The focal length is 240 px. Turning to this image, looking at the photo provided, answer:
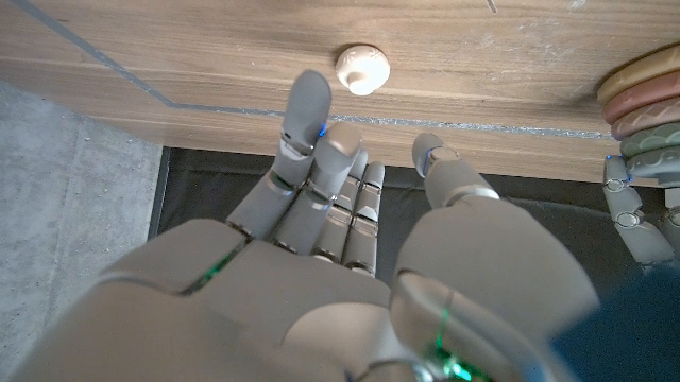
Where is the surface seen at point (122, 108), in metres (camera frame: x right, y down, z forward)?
(-0.367, -0.139, 0.394)

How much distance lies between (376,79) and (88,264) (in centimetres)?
64.4

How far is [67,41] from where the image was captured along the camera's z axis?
0.801ft

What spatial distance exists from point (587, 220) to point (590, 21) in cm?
61.3

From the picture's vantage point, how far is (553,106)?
0.910ft

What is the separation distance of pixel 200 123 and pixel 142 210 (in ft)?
1.10

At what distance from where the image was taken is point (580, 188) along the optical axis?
0.59 metres

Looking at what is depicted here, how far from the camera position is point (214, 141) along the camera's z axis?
53.1cm

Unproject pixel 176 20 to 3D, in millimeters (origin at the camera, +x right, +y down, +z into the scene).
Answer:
(-144, -142, 204)

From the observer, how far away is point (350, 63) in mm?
214

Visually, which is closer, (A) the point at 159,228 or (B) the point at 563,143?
(B) the point at 563,143

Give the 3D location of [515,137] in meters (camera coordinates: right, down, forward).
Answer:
(0.269, -0.090, 0.372)

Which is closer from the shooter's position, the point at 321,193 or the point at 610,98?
the point at 321,193

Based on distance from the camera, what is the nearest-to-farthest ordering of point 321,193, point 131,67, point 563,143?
point 321,193, point 131,67, point 563,143

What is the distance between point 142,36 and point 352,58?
0.658 feet

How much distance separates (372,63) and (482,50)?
94mm

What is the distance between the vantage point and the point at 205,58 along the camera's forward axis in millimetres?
249

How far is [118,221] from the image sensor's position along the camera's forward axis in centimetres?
53.5

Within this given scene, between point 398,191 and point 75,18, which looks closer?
point 75,18

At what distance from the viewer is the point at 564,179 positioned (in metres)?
0.59

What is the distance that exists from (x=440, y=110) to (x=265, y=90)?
0.23 m

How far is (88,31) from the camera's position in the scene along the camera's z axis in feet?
0.74

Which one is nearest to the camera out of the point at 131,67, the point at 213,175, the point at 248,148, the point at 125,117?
the point at 131,67
